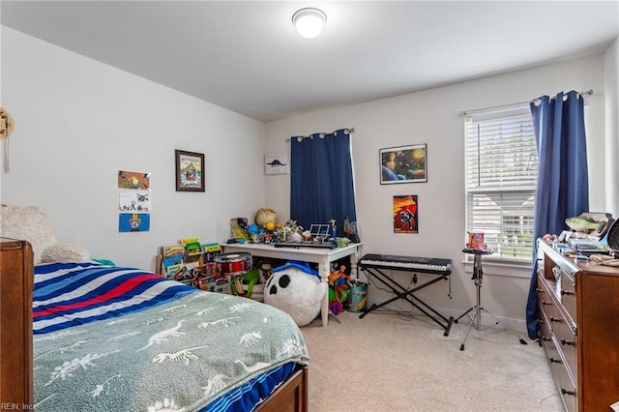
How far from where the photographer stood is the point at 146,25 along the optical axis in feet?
6.32

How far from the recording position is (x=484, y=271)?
279 cm

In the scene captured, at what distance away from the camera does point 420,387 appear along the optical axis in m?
1.85

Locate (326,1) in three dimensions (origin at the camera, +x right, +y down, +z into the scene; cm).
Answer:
(10, -121, 171)

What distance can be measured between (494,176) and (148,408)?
3110 millimetres

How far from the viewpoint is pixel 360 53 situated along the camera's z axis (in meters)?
2.29

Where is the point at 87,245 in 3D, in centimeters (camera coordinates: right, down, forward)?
(-178, 31, 232)

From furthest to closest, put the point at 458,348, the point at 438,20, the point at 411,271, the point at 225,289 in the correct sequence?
1. the point at 225,289
2. the point at 411,271
3. the point at 458,348
4. the point at 438,20

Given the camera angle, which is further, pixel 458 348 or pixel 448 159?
pixel 448 159

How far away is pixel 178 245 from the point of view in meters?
2.96

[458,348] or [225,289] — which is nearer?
[458,348]

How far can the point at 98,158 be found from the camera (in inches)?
93.6

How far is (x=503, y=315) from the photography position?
8.93ft

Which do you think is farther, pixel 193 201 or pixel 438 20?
pixel 193 201

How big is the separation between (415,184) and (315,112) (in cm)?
155

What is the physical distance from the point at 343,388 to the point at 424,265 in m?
1.36

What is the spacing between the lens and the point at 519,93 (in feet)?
8.60

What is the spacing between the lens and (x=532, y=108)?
8.29ft

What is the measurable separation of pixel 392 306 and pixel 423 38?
2.61m

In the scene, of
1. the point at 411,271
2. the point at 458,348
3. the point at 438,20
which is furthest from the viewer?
the point at 411,271

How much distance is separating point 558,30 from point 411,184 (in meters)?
1.62

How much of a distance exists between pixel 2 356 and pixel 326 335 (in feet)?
8.18

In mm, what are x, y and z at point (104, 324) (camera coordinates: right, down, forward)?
(-802, 465, 1136)
